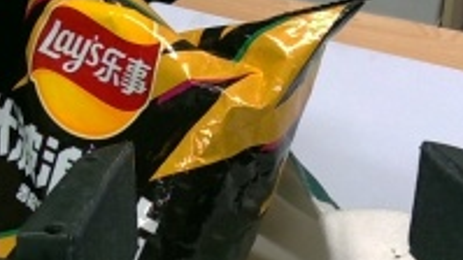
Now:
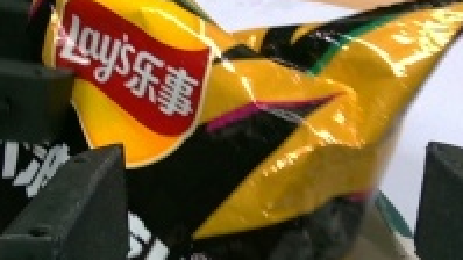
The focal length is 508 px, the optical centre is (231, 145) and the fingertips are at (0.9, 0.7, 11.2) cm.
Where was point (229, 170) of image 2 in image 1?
[172, 131]
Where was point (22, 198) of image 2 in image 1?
[15, 170]
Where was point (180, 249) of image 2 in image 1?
[140, 190]
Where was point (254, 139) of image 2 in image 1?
[190, 107]
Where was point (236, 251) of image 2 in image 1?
[178, 187]
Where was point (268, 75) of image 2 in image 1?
[201, 61]
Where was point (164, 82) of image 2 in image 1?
[125, 69]
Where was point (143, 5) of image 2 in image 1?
[113, 12]
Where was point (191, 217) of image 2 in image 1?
[147, 167]
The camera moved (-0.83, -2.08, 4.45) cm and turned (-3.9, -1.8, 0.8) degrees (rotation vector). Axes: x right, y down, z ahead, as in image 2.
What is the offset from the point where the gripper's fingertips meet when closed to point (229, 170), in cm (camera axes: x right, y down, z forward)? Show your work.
Same point in image 1: (172, 131)
Lens distortion: small
Without the rotation = (172, 131) rotated by (3.9, 1.8, -0.8) degrees = (187, 97)
Disparity in y = 97 - 170 = -73 px
Pixels from centre = 97 - 145 = -48 px
Depth = (focal length * move down - pixels from centre * move ahead) / disparity = (508 * (-2.08) - (-48) * 4.45) / (-73) = (-1056.64 - (-213.6)) / (-73) = -843.04 / (-73) = 11.5 cm
Right of the camera = (x - centre x) * depth / focal length = (229 - 231) * 11.5 / 508 = 0.0 cm
Down from the camera = (y - centre y) * depth / focal length = (170 - 145) * 11.5 / 508 = 0.6 cm
Offset = (right, down, depth) - fingertips = (0.0, 0.6, 11.5) - (0.9, 0.7, 11.2) = (-0.9, -0.1, 0.3) cm
Is that point where the fingertips would close? yes
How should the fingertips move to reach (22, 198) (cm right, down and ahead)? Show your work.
Same point in image 1: (15, 170)
Lens distortion: small
Without the rotation = (15, 170) rotated by (3.9, 1.8, -0.8) degrees = (34, 138)
Disparity in y = 138 - 198 = -60 px
Pixels from centre = 138 - 145 = -7 px
Depth = (focal length * move down - pixels from centre * move ahead) / disparity = (508 * (-2.08) - (-7) * 4.45) / (-60) = (-1056.64 - (-31.15)) / (-60) = -1025.49 / (-60) = 17.1 cm
Right of the camera = (x - centre x) * depth / focal length = (22 - 231) * 17.1 / 508 = -7.0 cm
Down from the camera = (y - centre y) * depth / focal length = (198 - 145) * 17.1 / 508 = 1.8 cm
Offset = (right, down, depth) - fingertips = (-7.0, 1.8, 17.1) - (0.9, 0.7, 11.2) = (-7.9, 1.1, 5.9) cm
Is that point where the fingertips would close? no
